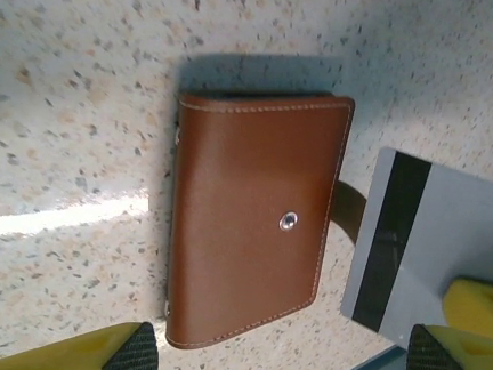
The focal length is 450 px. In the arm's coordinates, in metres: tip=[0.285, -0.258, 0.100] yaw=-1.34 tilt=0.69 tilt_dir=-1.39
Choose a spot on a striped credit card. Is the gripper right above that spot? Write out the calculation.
Striped credit card: pixel (437, 224)
Where the gripper would land: (120, 186)
Gap right in the image: about 0.084 m
Gap up in the image: about -0.014 m
Image right, in the arm's axes = (cos(yaw), sin(yaw)) = (cos(-1.34), sin(-1.34)) = (0.229, -0.973)
Image up, in the arm's axes = (-sin(yaw), cos(yaw)) = (0.973, 0.229)
Move = gap right * image right + gap up * image up = 0.084 * (0.229, -0.973) + (-0.014) * (0.973, 0.229) = (0.006, -0.085) m
Target = tip + move = (0.285, -0.258) + (0.006, -0.085) = (0.291, -0.343) m
Length of the move = sqrt(0.006^2 + (-0.085)^2) = 0.085 m
Lined up (within 0.02 m)? 0.085 >= 0.02, so no
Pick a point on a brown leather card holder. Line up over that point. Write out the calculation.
Brown leather card holder: pixel (259, 158)
Where the gripper would land: (120, 186)
Gap right in the image: about 0.045 m
Gap up in the image: about 0.005 m
Image right, in the arm's axes = (cos(yaw), sin(yaw)) = (cos(-1.34), sin(-1.34)) = (0.229, -0.973)
Image up, in the arm's axes = (-sin(yaw), cos(yaw)) = (0.973, 0.229)
Move = gap right * image right + gap up * image up = 0.045 * (0.229, -0.973) + 0.005 * (0.973, 0.229) = (0.015, -0.043) m
Target = tip + move = (0.285, -0.258) + (0.015, -0.043) = (0.300, -0.301) m
Length of the move = sqrt(0.015^2 + (-0.043)^2) = 0.046 m
Lined up before the move (within 0.02 m)? 0.046 >= 0.02, so no
